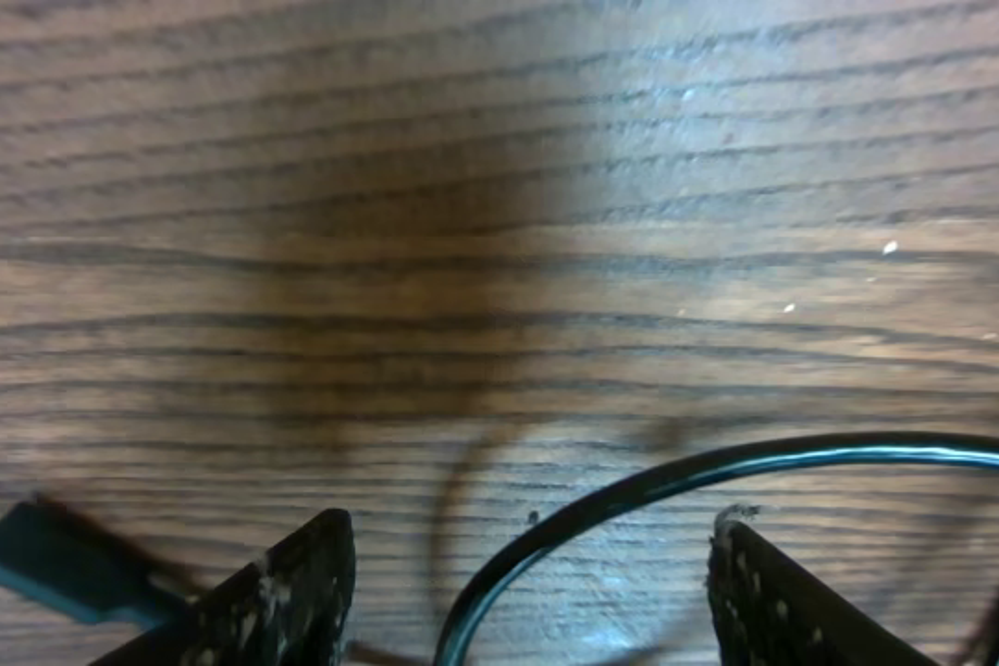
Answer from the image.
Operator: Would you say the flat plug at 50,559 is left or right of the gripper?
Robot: Left, no doubt.
